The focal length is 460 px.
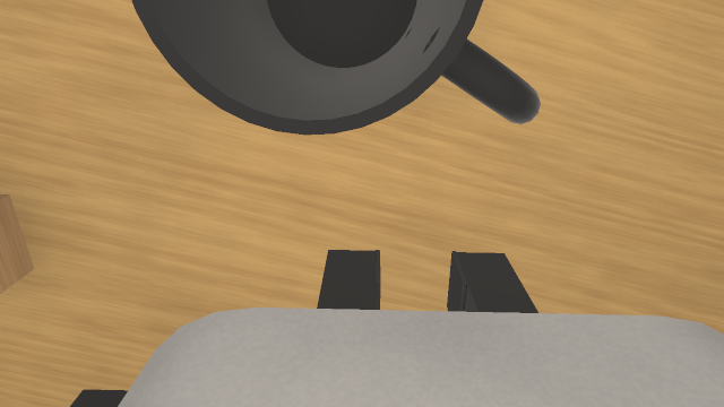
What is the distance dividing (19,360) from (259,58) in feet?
0.80

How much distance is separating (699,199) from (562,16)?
11.1 cm

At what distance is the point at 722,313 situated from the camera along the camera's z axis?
0.792 feet

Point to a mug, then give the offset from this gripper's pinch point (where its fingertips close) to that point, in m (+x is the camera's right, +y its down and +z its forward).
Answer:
(319, 39), offset (-0.032, -0.089, 0.060)

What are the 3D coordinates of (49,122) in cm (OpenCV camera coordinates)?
(-14.2, -3.7, 21.1)

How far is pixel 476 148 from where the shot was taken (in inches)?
8.33

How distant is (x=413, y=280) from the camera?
238 mm

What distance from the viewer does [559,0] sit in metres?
0.19

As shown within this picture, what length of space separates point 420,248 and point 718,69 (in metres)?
0.15

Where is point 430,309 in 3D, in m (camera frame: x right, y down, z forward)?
(0.036, 0.055, 0.244)

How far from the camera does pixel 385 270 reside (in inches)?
9.28

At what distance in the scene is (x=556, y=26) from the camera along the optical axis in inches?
7.56

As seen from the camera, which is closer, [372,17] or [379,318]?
[379,318]

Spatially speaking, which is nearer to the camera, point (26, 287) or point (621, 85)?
point (621, 85)

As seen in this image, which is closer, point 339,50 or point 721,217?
point 339,50

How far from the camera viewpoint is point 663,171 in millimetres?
214

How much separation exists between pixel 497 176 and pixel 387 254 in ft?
0.21

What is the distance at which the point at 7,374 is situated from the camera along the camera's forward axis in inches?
10.45
